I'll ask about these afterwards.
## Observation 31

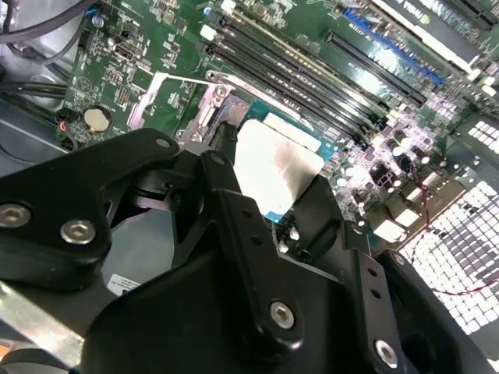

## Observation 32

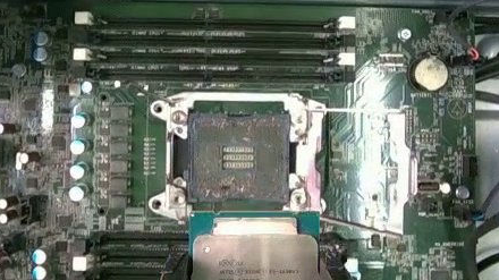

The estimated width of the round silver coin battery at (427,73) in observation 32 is 2.1cm.
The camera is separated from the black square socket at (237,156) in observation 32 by 26.3cm.
